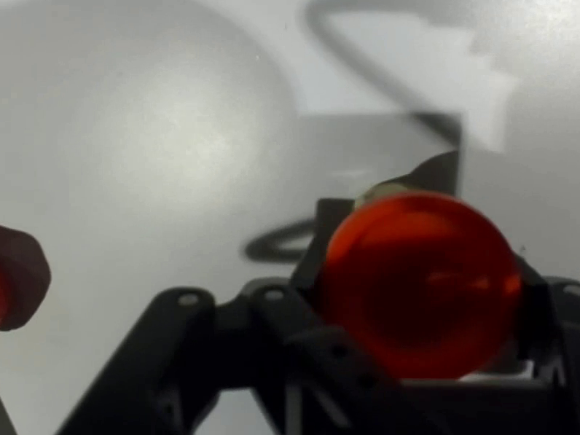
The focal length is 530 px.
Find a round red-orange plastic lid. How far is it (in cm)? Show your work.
Pixel: (420, 283)
Edges: (346, 219), (501, 347)
Span in the image = sqrt((501 - 346)^2 + (347 - 219)^2) = 201 px
Physical span: about 5.2 cm
Depth = focal length * physical span / span in the image = 530 * 5.2 / 201 = 13.7 cm
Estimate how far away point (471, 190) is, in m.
0.186
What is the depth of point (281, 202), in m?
0.195
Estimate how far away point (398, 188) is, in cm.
18.2
